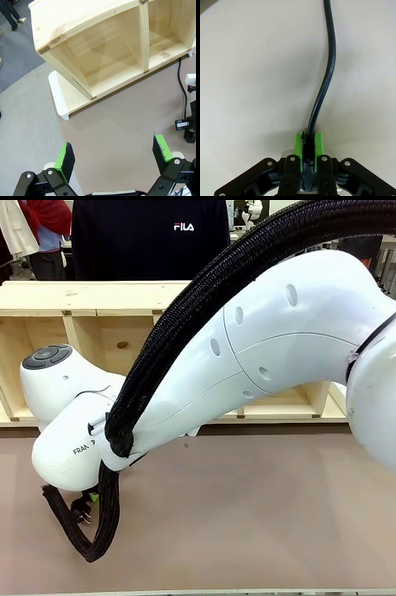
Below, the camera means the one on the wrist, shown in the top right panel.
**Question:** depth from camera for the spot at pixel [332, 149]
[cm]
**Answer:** 15.7 cm

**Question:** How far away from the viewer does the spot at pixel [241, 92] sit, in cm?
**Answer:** 16.2 cm

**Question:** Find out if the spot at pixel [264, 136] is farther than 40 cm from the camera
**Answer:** nope

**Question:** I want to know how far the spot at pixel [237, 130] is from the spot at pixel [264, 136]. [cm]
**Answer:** 3.9 cm

